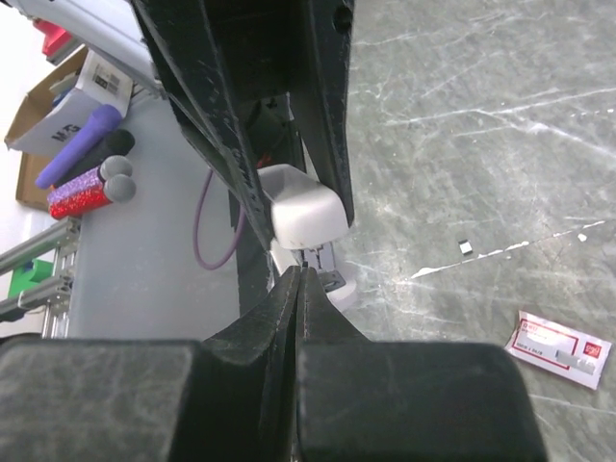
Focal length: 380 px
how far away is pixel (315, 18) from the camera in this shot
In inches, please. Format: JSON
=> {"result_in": 5.1}
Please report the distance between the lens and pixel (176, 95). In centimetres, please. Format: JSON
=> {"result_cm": 16.1}
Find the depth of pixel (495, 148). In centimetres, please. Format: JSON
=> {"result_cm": 39.4}
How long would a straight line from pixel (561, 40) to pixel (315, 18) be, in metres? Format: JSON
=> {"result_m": 0.394}
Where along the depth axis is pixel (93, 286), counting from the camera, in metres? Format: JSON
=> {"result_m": 0.658}
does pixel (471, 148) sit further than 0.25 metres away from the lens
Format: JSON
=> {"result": true}
